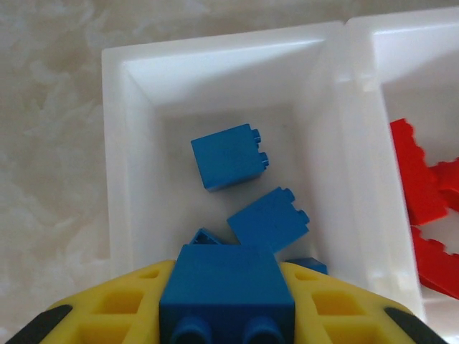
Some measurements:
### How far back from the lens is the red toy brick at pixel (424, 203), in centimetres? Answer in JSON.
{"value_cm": 16.6}

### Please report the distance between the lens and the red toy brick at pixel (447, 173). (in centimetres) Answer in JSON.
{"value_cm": 17.3}

